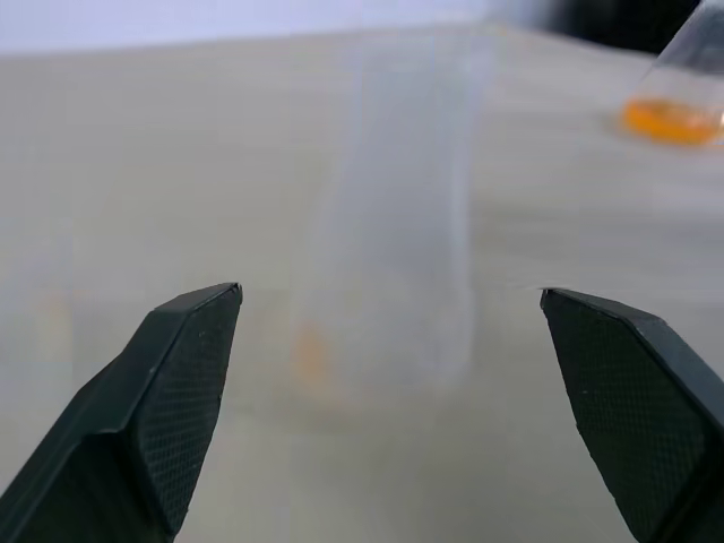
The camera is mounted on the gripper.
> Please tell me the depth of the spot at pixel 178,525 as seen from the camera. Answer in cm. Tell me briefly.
Estimated at 6.6cm.
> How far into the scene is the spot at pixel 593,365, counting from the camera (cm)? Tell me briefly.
That's 8.1cm.
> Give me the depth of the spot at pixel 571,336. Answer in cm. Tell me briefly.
Looks like 8.9cm.
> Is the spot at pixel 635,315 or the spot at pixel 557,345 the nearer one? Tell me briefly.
Pretty sure it's the spot at pixel 635,315.
